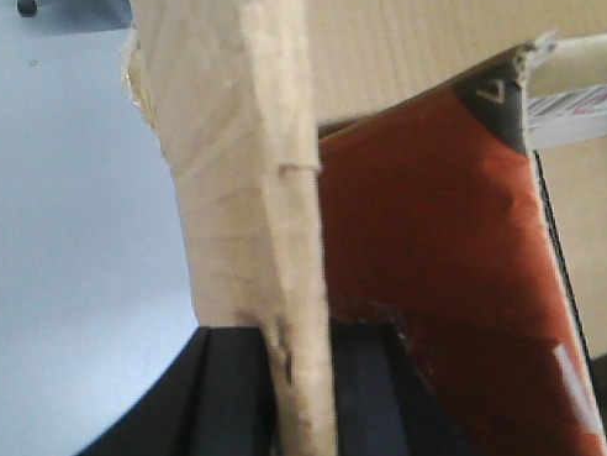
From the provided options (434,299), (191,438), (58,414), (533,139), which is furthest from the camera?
(58,414)

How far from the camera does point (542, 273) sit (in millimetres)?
138

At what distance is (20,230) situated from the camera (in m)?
1.06

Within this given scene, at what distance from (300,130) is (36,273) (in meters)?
1.08

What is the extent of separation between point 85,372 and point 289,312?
41.91 inches

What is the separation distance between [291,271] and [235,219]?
2.5 cm

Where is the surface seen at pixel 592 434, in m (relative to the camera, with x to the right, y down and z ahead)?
(0.066, 0.047, 0.145)

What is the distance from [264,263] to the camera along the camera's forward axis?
0.10m

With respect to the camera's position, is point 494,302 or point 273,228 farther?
point 494,302

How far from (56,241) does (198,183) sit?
1.01 meters

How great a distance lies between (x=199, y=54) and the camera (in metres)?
0.11

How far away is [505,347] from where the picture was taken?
0.487ft

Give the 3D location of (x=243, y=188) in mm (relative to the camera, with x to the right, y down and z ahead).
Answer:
(-10, -7, 101)

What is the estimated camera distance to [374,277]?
0.21m

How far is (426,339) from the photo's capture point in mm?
190

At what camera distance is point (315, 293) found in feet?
0.29

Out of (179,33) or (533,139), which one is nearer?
(179,33)

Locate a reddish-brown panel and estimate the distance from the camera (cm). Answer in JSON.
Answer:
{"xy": [434, 242], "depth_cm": 15.6}
